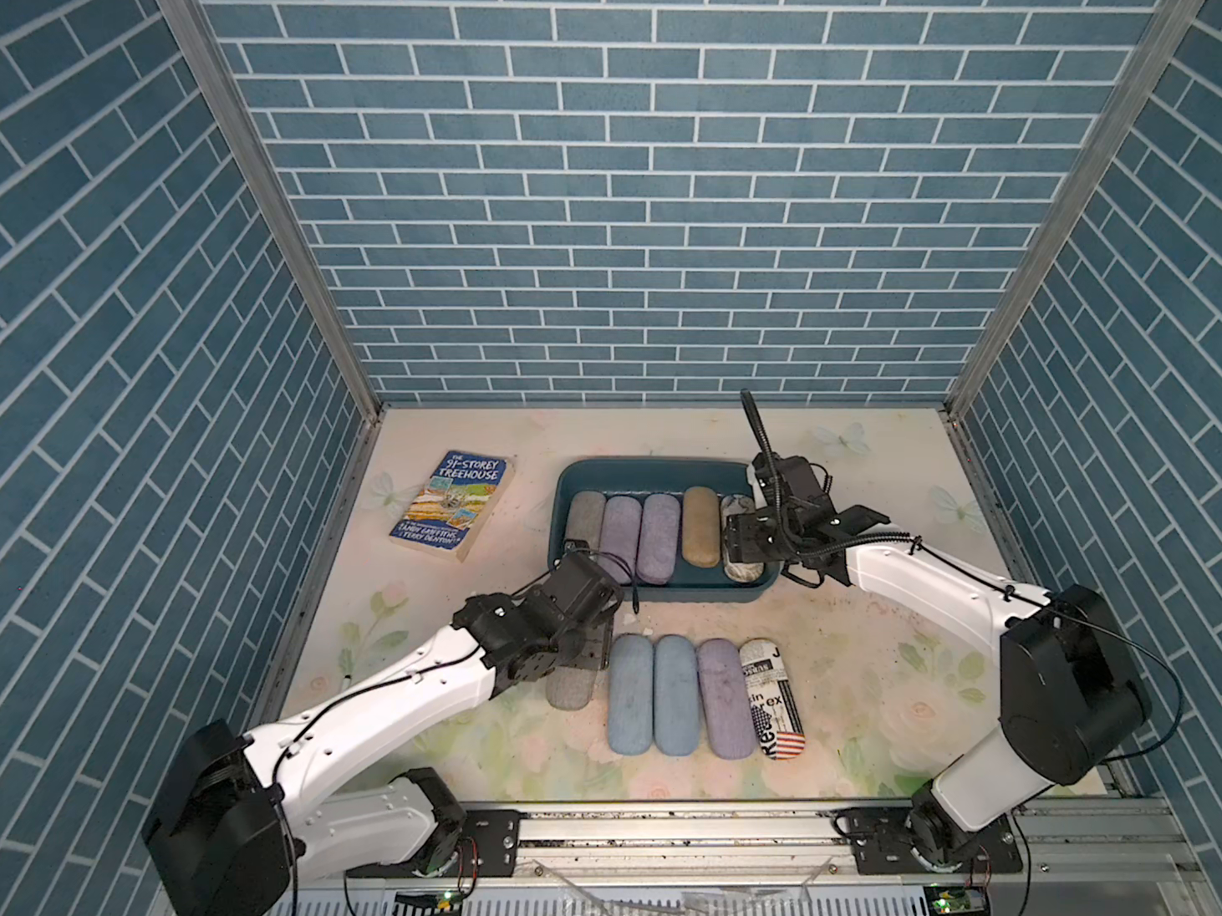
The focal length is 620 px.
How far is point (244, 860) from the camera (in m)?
0.389
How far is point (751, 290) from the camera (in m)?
1.067
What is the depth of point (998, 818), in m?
0.617
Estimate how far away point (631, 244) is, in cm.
100.0
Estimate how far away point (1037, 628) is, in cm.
47.7
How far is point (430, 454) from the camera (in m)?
1.138
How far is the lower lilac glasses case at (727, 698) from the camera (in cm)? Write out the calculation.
Physical span ≈ 16.3 cm
Endpoints: (717, 637), (737, 759)
Apparent span = √((737 − 717)² + (759 − 637)²) = 124 px
Depth = focal length × physical span ÷ apparent span = 620 × 16.3 ÷ 124 = 81.5 cm
